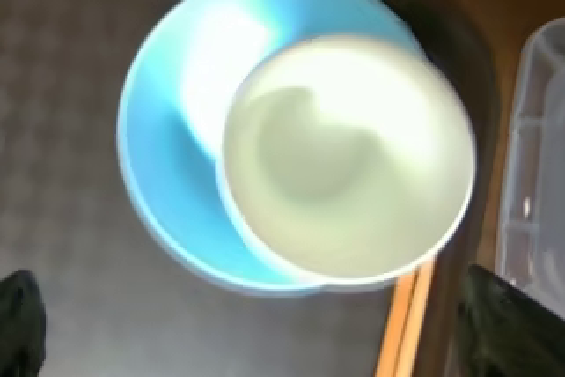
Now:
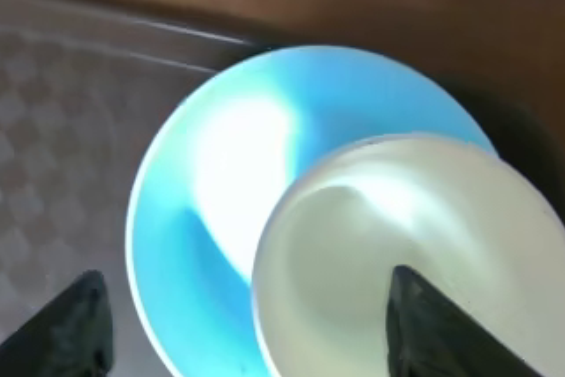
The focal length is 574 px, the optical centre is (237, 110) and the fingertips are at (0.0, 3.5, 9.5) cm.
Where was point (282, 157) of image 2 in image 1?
[248, 65]
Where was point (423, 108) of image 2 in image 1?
[367, 21]
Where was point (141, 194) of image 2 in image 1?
[129, 98]
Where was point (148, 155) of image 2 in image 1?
[134, 66]
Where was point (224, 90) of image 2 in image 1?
[196, 9]
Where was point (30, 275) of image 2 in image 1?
[41, 173]
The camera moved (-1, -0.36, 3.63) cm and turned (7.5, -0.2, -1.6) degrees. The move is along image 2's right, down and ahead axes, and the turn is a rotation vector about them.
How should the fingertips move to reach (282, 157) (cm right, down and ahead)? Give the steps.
Match in image 1: (248, 65)
Lens distortion: small
Corrected for the turn = (248, 65) rotated by (-7.5, 0.2, 1.6) degrees = (250, 141)
Parallax in x = 250 - 282 = -32 px
Pixels from centre = 250 - 237 = 13 px
Depth = (focal length * move right - pixels from centre * move ahead) / parallax = (574 * (-1) - 13 * 3.63) / (-32) = (-574 - 47.19) / (-32) = -621.19 / (-32) = 19.4 cm
Right of the camera = (x - centre x) * depth / focal length = (282 - 237) * 19.4 / 574 = 1.5 cm
Down from the camera = (y - centre y) * depth / focal length = (157 - 110) * 19.4 / 574 = 1.6 cm
Offset = (right, down, depth) - fingertips = (1.5, 1.6, 19.4) - (0.0, 3.5, 9.5) = (1.5, -1.9, 9.9) cm
Between the fingers? no
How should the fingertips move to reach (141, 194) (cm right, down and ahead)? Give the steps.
Match in image 1: (129, 98)
Lens distortion: small
Corrected for the turn = (129, 98) rotated by (-7.5, 0.2, 1.6) degrees = (130, 170)
Parallax in y = 170 - 194 = -24 px
Pixels from centre = 170 - 110 = 60 px
Depth = (focal length * move down - pixels from centre * move ahead) / parallax = (574 * (-0.36) - 60 * 3.63) / (-24) = (-206.64 - 217.8) / (-24) = -424.44 / (-24) = 17.7 cm
Right of the camera = (x - centre x) * depth / focal length = (141 - 237) * 17.7 / 574 = -3.0 cm
Down from the camera = (y - centre y) * depth / focal length = (194 - 110) * 17.7 / 574 = 2.6 cm
Offset = (right, down, depth) - fingertips = (-3.0, 2.6, 17.7) - (0.0, 3.5, 9.5) = (-3.0, -0.9, 8.2) cm
Between the fingers? no
